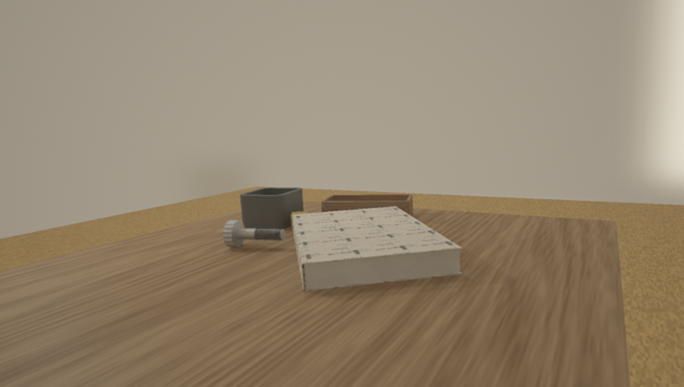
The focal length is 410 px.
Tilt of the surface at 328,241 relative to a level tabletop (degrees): 0
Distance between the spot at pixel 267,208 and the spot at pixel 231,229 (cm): 12
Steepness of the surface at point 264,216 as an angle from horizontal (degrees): 90
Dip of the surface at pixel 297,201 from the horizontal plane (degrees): 90
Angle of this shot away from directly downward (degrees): 81
